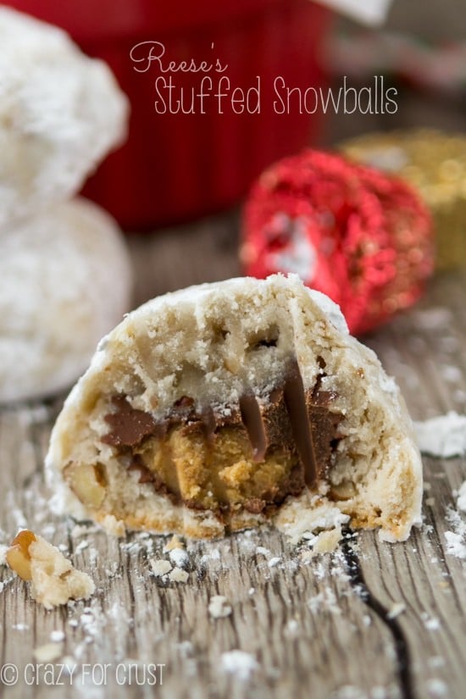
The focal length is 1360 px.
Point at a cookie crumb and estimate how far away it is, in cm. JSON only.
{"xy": [47, 571], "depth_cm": 15.7}
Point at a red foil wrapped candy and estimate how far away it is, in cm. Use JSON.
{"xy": [340, 235], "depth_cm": 20.2}
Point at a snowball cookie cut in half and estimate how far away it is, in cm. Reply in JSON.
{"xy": [237, 420], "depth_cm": 16.2}
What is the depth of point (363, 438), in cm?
16.0
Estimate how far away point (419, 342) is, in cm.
21.0
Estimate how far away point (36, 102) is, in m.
0.183
